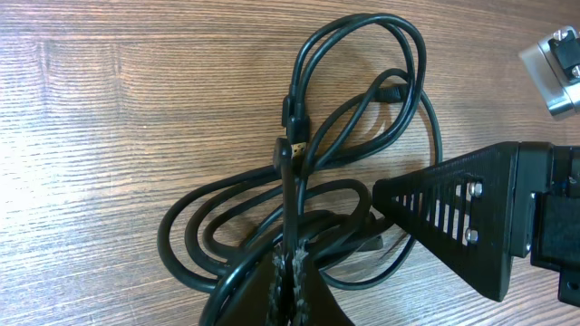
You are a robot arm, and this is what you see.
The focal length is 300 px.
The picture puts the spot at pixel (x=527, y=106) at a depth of 0.309 m.
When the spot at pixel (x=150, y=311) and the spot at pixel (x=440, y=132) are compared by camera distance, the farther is the spot at pixel (x=440, y=132).
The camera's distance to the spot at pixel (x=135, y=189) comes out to 0.177 m.
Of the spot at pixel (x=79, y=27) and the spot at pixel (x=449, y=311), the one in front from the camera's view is the spot at pixel (x=79, y=27).
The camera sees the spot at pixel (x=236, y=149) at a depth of 0.200 m.
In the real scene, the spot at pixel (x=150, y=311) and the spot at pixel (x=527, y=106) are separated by 0.392 m, point to point.
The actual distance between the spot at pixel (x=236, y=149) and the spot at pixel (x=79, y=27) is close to 0.116 m.
